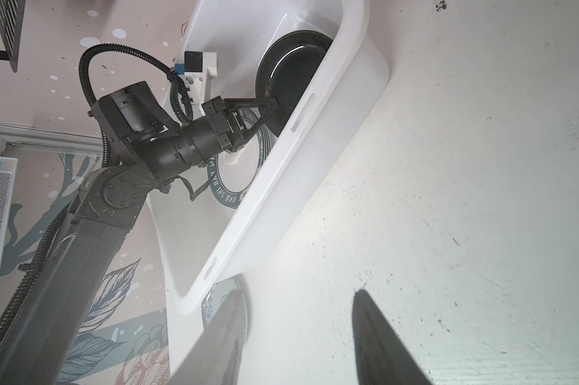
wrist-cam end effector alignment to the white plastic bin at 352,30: Right: 1.9 inches, up: 3.1 inches.
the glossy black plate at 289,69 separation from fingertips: 14.2 inches.
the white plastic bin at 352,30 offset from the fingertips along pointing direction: 6.6 inches.
